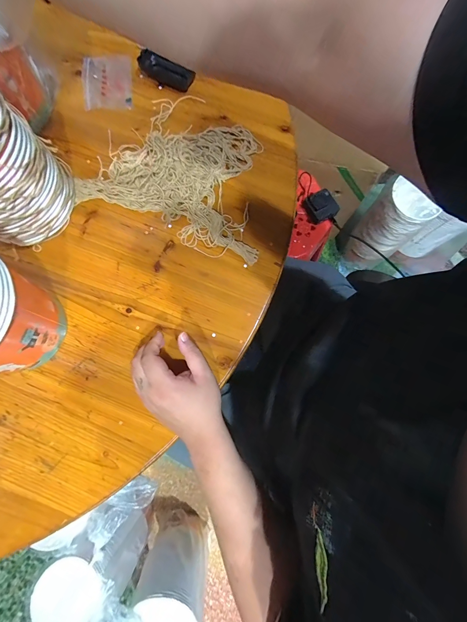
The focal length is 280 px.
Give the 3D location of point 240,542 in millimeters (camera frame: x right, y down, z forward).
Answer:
(8, 282, 337)

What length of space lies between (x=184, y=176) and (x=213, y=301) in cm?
21.7

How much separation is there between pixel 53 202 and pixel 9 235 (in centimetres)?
8.5

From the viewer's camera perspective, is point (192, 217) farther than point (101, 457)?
Yes

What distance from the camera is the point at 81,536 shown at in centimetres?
66.1

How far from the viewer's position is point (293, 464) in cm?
32.4

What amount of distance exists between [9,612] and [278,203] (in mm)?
1609

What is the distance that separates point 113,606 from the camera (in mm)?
546

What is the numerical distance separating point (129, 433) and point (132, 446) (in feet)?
0.06

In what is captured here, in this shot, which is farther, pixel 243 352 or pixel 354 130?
pixel 243 352

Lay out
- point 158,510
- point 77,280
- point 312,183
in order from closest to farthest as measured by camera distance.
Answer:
point 77,280 < point 312,183 < point 158,510

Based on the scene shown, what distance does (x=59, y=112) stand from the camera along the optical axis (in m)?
0.52

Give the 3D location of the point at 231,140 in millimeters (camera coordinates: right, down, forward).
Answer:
(-3, -310, 504)

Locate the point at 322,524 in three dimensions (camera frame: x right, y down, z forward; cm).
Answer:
(7.8, 18.6, 24.1)

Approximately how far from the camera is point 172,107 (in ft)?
1.70

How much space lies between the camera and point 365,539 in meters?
0.21

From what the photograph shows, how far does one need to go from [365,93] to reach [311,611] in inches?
16.06

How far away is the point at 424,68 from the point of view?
6.49 inches

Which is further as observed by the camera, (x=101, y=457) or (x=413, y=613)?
(x=101, y=457)

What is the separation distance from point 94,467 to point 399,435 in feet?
1.29

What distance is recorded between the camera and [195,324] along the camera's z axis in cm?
44.0

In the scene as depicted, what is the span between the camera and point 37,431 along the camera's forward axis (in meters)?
0.40

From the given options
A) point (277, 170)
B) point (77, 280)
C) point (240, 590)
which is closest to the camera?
point (240, 590)
